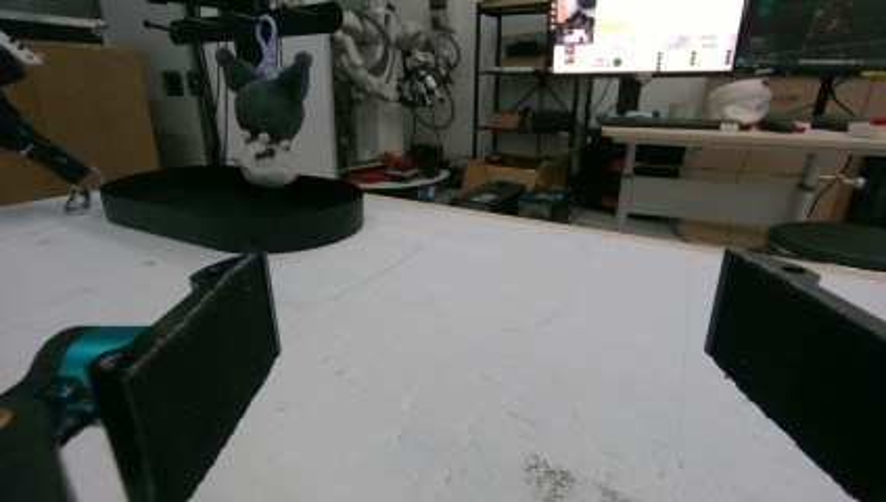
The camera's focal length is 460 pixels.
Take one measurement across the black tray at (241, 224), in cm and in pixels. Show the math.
Actual span: about 24.9 cm
Edges: (105, 210), (362, 210)
Span in the image = 362 - 105 = 257 px
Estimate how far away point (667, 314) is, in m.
0.28
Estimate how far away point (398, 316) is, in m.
0.28
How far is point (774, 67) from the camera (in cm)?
149.8
